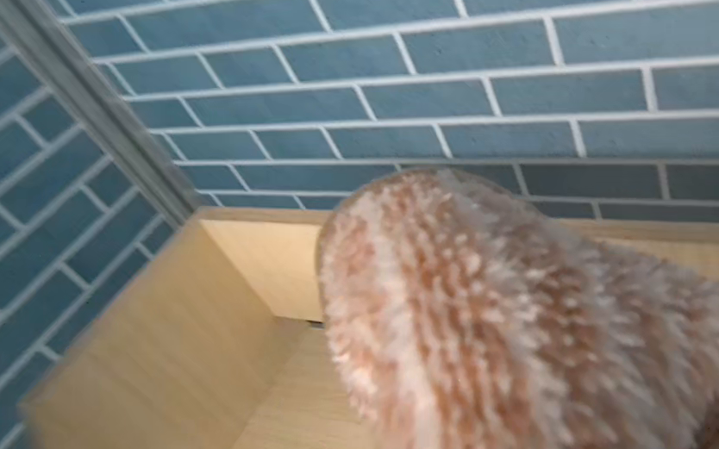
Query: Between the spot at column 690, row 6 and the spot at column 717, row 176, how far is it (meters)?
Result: 0.134
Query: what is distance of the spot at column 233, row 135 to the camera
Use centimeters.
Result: 67.0
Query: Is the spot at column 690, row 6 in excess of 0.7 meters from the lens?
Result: no
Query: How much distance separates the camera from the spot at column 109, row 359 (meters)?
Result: 0.358
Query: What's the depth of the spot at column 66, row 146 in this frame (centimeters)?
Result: 69.7
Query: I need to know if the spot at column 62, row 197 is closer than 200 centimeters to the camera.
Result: yes
